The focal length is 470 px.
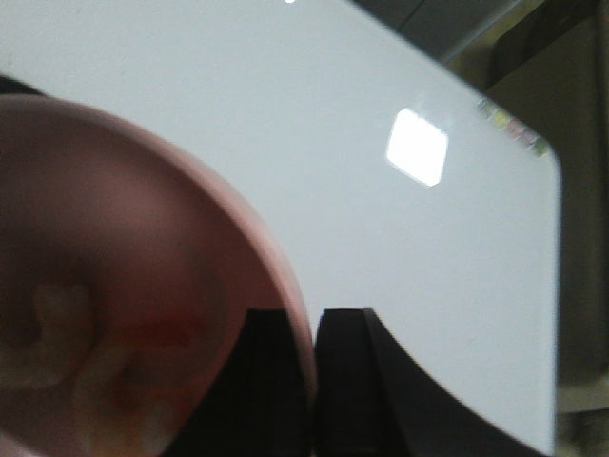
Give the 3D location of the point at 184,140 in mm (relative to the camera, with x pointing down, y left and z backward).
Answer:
(-73, 111, -443)

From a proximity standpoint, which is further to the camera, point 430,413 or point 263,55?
point 263,55

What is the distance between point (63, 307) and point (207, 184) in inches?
2.87

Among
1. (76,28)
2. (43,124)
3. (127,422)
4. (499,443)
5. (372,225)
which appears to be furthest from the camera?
(372,225)

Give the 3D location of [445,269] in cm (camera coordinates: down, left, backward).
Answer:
(6.2, -17.1, -55.7)

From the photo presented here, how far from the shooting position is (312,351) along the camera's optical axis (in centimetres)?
9.7

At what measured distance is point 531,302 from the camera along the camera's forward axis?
616 millimetres

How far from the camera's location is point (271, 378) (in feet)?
0.281

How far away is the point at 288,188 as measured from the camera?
485mm

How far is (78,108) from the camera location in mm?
136

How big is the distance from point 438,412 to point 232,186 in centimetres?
38.5

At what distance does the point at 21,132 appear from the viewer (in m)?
0.133

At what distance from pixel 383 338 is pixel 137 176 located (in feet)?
0.289

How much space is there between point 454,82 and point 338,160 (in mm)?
284

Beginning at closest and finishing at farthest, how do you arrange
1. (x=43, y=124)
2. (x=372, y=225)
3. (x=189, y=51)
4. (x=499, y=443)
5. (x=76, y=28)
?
(x=499, y=443)
(x=43, y=124)
(x=76, y=28)
(x=189, y=51)
(x=372, y=225)

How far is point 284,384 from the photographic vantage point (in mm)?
84

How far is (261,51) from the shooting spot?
530 mm

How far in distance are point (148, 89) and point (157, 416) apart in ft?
1.163

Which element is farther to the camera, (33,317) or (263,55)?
(263,55)

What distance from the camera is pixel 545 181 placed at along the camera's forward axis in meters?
0.735

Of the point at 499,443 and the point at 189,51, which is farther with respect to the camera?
the point at 189,51

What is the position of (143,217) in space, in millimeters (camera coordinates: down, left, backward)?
(0, 51, -151)

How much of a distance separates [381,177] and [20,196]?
45.0cm
